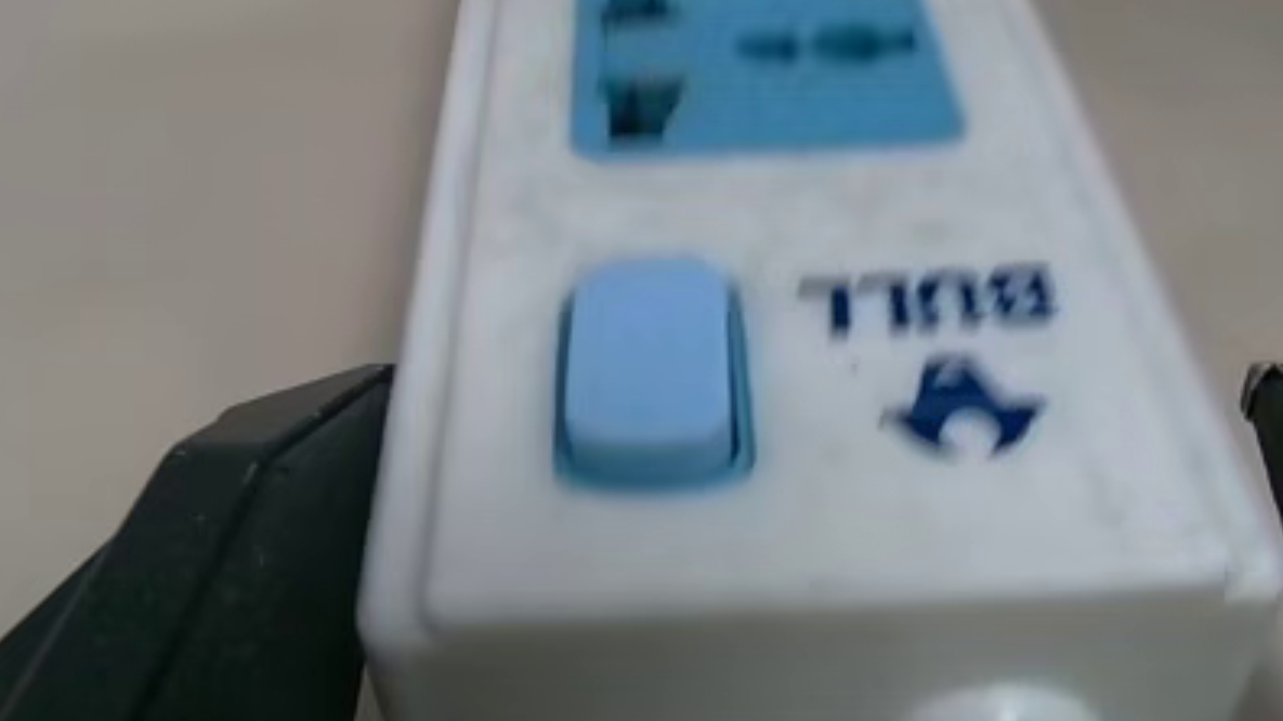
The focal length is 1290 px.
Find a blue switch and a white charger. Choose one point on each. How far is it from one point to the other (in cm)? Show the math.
Blue switch: at (651, 417), depth ≈ 8.4 cm
White charger: at (816, 505), depth ≈ 8.3 cm
Difference in the image plane ≈ 1.2 cm
Depth difference = 8.4 - 8.3 = 0.1 cm
Distance = sqrt(difference in the image plane^2 + depth difference^2) = sqrt(1.2^2 + 0.1^2) = 1.2 cm
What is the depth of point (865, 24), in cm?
12.6
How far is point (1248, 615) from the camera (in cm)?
8.0
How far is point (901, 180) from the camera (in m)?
0.108
